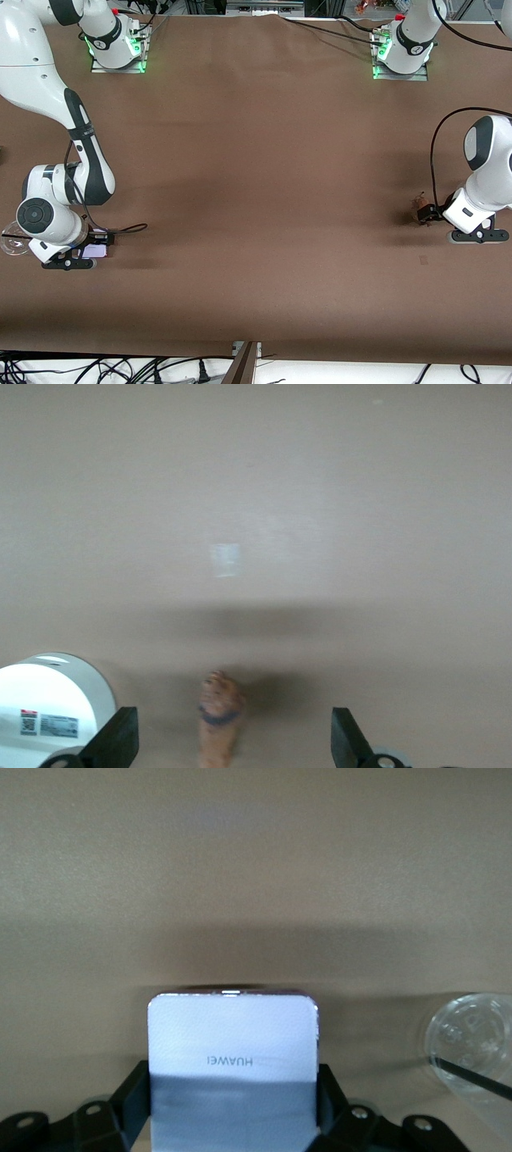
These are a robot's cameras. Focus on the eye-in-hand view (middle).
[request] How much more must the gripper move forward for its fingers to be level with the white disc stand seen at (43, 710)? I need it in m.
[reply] ~0.11 m
